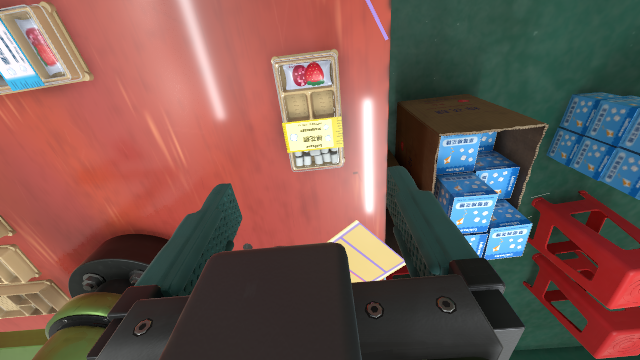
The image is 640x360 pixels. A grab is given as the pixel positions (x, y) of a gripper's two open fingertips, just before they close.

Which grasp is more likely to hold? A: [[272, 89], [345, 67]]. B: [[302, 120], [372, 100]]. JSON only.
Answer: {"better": "A", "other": "finger_hits_object"}

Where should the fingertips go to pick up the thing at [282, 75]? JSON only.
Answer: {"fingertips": [[273, 120], [350, 111]]}

